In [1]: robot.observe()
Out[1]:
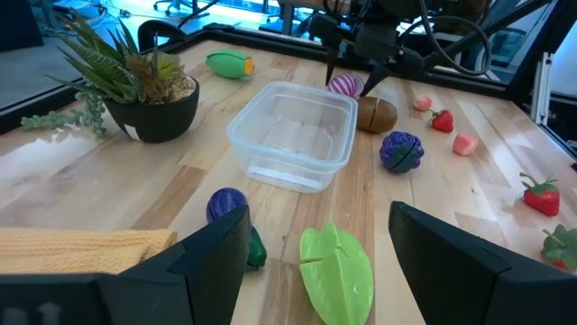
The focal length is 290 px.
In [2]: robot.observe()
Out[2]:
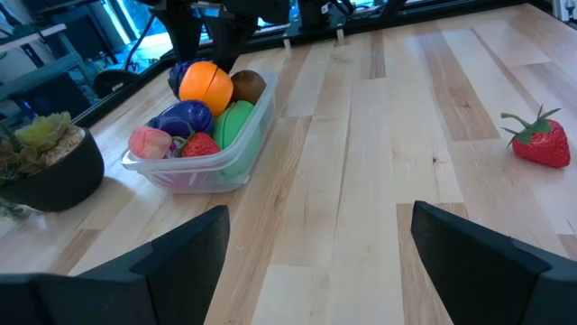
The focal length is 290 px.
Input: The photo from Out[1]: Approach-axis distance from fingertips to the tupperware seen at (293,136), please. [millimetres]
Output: Measured along the approach axis, the fingertips are short of the tupperware seen at (293,136) by 287 millimeters.
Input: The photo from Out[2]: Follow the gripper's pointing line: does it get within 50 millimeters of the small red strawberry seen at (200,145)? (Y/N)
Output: N
